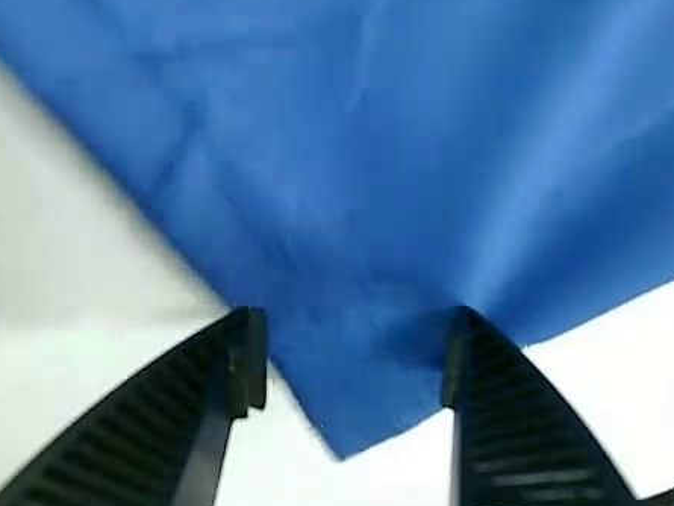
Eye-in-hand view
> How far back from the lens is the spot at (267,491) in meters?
0.180 metres.
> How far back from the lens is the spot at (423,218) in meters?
0.135 metres.
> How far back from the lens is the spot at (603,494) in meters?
0.087 metres.
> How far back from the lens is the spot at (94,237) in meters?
0.121 metres.
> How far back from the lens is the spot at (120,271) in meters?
0.127 metres.
